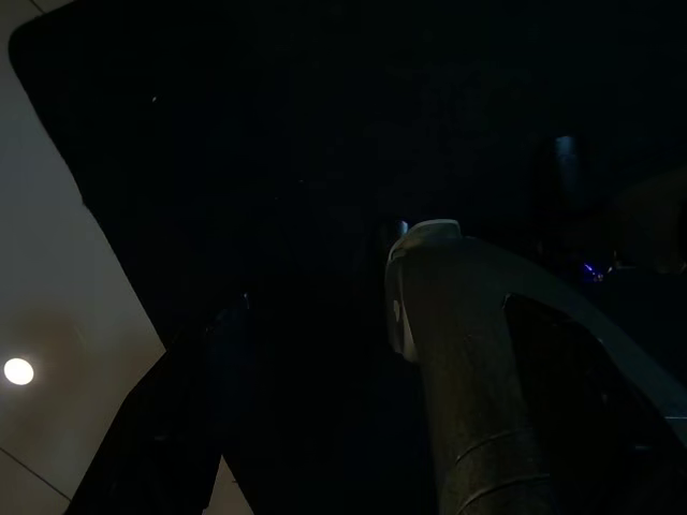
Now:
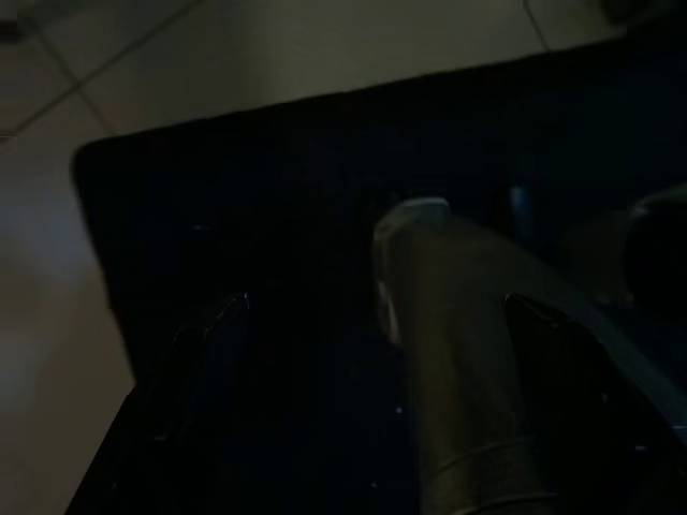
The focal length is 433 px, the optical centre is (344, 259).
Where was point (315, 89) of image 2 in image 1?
out of view
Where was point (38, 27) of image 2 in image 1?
out of view
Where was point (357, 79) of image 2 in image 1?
out of view
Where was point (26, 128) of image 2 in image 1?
out of view
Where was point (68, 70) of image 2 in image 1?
out of view
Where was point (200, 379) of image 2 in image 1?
on the gripper
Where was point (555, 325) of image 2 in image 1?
on the gripper
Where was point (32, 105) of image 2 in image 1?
out of view
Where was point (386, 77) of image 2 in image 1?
out of view
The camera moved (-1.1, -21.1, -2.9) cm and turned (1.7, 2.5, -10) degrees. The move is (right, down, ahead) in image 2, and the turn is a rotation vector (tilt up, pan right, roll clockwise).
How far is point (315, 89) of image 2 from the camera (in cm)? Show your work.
In image 1: out of view, so can't triangulate
Estimated depth ≈ 58.3 cm
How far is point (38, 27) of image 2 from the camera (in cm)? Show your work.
In image 1: out of view, so can't triangulate
Estimated depth ≈ 55.9 cm
